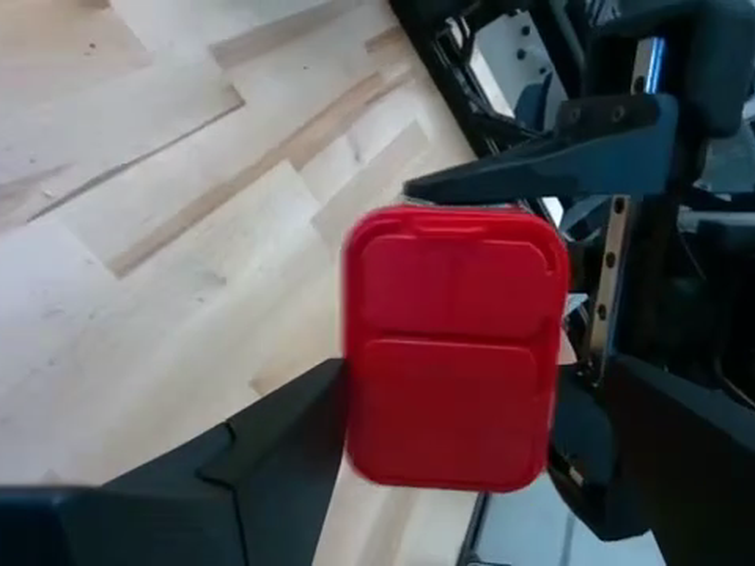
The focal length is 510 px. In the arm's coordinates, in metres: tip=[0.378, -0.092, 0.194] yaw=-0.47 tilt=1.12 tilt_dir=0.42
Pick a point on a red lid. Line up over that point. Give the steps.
Red lid: at (453, 340)
Spot straight below the gripper: (480, 376)
Offset right in the image ~ -0.009 m
Offset up in the image ~ 0.006 m
Image right, in the arm's axes = (cos(yaw), sin(yaw)) = (cos(-0.47), sin(-0.47)) = (0.892, -0.453)
Image up, in the arm's axes = (-sin(yaw), cos(yaw)) = (0.453, 0.892)
Move = offset right * image right + offset up * image up = -0.009 * (0.892, -0.453) + 0.006 * (0.453, 0.892) = (-0.005, 0.009) m
Goal = tip + move = (0.378, -0.092) + (-0.005, 0.009) = (0.373, -0.083) m
Distance to move = sqrt((-0.005)**2 + 0.009**2) = 0.010 m
Lined up before moving (within 0.02 m)? 0.010 < 0.02, so yes
